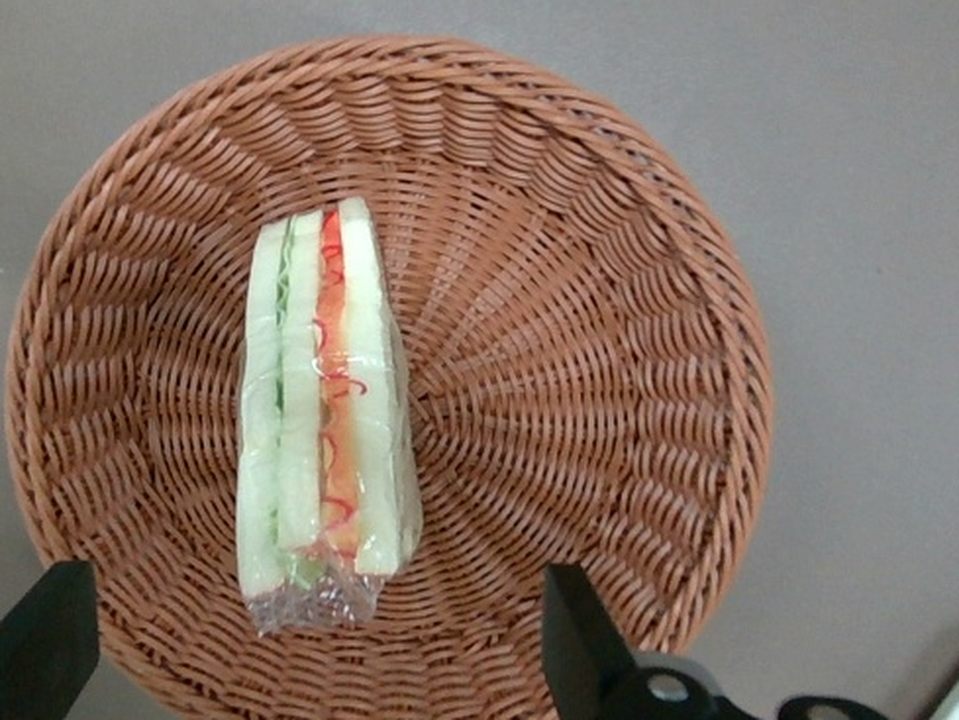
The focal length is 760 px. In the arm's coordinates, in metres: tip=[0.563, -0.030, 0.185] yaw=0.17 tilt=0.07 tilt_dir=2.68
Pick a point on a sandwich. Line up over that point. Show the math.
Sandwich: pixel (322, 412)
Going straight down, the gripper lands at: (352, 478)
Gap right in the image ~ -0.010 m
Gap up in the image ~ 0.016 m
Image right, in the arm's axes = (cos(yaw), sin(yaw)) = (cos(0.17), sin(0.17)) = (0.986, 0.169)
Image up, in the arm's axes = (-sin(yaw), cos(yaw)) = (-0.169, 0.986)
Move = gap right * image right + gap up * image up = -0.010 * (0.986, 0.169) + 0.016 * (-0.169, 0.986) = (-0.013, 0.014) m
New position = tip + move = (0.563, -0.030) + (-0.013, 0.014) = (0.550, -0.016) m
Length of the move = sqrt((-0.013)**2 + 0.014**2) = 0.019 m
Already lined up (within 0.02 m)? 0.019 < 0.02, so yes
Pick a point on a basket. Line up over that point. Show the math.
Basket: pixel (612, 361)
Going straight down, the gripper lands at: (352, 478)
Gap right in the image ~ 0.102 m
Gap up in the image ~ 0.018 m
Image right, in the arm's axes = (cos(yaw), sin(yaw)) = (cos(0.17), sin(0.17)) = (0.986, 0.169)
Image up, in the arm's axes = (-sin(yaw), cos(yaw)) = (-0.169, 0.986)
Move = gap right * image right + gap up * image up = 0.102 * (0.986, 0.169) + 0.018 * (-0.169, 0.986) = (0.098, 0.035) m
New position = tip + move = (0.563, -0.030) + (0.098, 0.035) = (0.661, 0.005) m
Length of the move = sqrt(0.098**2 + 0.035**2) = 0.104 m
Already lined up (within 0.02 m)? 0.104 >= 0.02, so no
